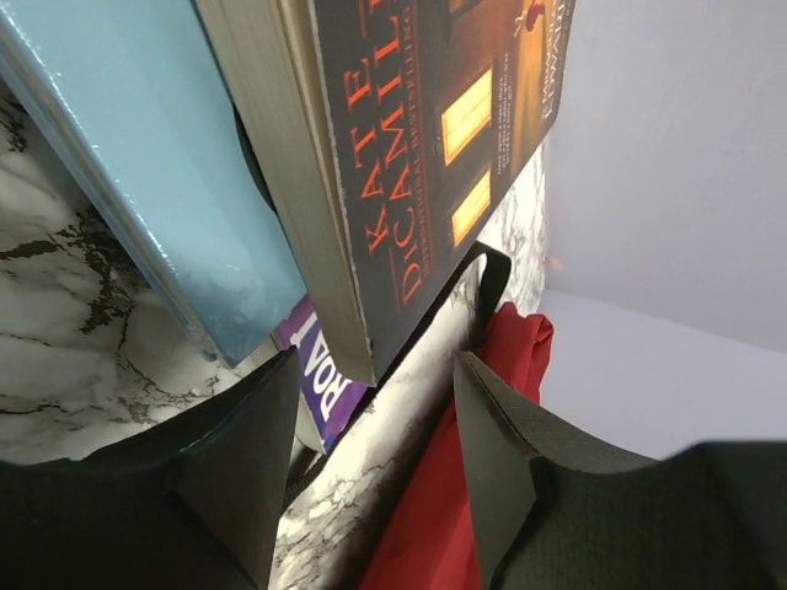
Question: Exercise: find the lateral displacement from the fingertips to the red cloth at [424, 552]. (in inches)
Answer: 1 to the right

